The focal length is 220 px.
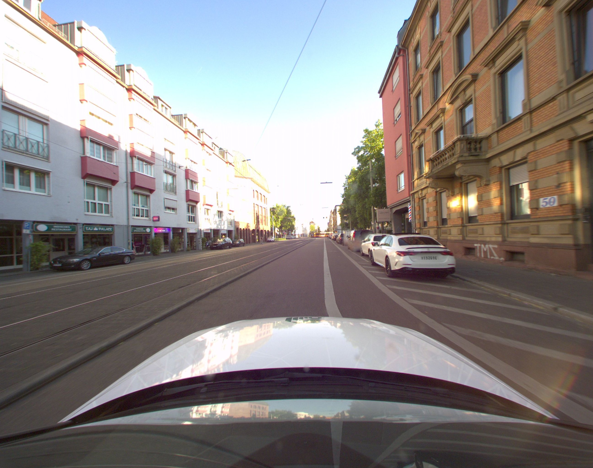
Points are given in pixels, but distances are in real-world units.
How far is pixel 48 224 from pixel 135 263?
589cm

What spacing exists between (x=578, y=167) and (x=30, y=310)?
46.9 ft

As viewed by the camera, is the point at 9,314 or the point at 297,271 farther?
the point at 297,271

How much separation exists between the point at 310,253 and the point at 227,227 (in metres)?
28.4

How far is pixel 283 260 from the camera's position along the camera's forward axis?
13.1 meters

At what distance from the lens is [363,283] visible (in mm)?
6761

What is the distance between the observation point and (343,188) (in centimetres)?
5286

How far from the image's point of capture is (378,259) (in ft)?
30.4

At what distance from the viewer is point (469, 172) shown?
9227 millimetres

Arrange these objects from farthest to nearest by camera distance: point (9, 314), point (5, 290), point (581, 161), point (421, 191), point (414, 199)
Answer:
point (414, 199) > point (421, 191) > point (5, 290) > point (581, 161) > point (9, 314)

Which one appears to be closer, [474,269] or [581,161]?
[581,161]

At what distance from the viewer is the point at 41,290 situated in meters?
7.20

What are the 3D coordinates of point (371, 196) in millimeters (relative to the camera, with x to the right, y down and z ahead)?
(9144, -4591, 28663)

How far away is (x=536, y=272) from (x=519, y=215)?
7.95 ft

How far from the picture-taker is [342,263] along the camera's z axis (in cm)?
1117

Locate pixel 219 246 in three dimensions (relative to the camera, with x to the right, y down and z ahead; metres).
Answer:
(-11.83, 2.02, 32.48)

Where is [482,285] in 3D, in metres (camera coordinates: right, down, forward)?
(5.02, 1.43, 6.12)

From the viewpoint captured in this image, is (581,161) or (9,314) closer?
(9,314)

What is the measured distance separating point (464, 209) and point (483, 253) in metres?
2.49

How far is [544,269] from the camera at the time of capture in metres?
6.92

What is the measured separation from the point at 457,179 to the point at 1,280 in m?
24.4

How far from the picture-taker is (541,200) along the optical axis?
7.01 metres

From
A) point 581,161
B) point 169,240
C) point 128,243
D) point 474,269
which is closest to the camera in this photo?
point 581,161
